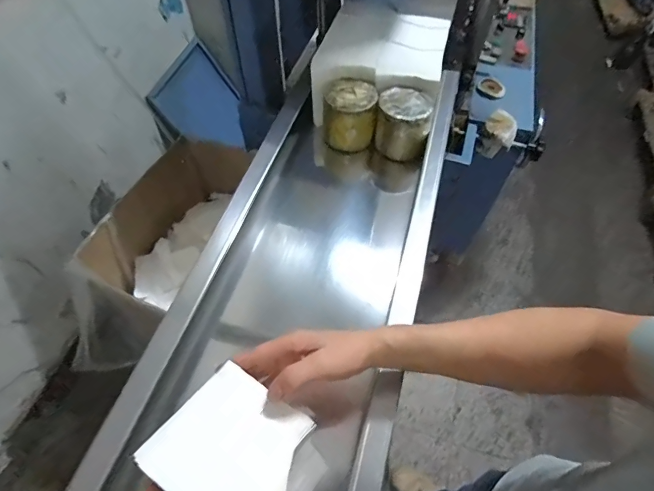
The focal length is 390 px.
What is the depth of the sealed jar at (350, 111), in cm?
70.0
